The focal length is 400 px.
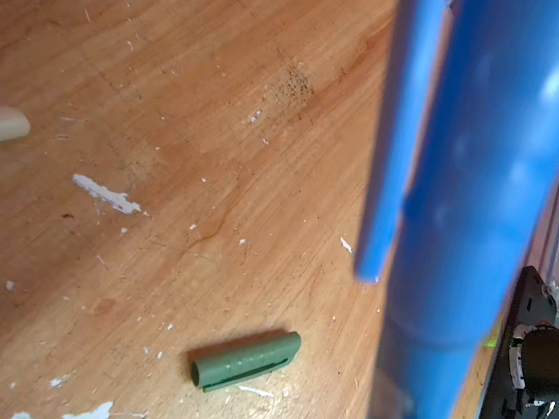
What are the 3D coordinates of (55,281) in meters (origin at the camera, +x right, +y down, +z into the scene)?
(-0.090, 0.029, 0.187)

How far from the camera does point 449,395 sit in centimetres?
4.7

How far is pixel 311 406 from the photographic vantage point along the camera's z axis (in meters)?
0.227

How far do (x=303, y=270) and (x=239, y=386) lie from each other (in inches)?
2.84

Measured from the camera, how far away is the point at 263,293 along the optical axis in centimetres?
23.1

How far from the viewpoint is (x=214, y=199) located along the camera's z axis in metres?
0.231

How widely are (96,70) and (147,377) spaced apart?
13.7 cm

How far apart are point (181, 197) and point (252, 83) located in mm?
84

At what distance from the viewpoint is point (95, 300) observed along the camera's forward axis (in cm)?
19.2

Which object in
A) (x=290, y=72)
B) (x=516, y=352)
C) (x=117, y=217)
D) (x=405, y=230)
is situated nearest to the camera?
(x=405, y=230)

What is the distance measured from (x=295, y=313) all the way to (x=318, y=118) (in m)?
0.126

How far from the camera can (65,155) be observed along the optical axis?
20.2 centimetres

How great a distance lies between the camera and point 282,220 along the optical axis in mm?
248

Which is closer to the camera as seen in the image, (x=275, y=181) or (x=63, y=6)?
(x=63, y=6)

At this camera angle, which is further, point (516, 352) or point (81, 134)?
point (516, 352)

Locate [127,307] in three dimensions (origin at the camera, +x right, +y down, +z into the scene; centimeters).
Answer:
(-6.6, 4.2, 19.7)

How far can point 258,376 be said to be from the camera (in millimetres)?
218

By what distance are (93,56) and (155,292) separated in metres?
0.108

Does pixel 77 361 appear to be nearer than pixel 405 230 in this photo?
No

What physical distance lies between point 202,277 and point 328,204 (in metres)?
0.096

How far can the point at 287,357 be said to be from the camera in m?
0.218

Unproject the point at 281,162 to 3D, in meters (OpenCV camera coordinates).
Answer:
(0.004, -0.027, 0.258)

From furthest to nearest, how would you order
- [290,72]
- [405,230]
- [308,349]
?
[290,72] → [308,349] → [405,230]
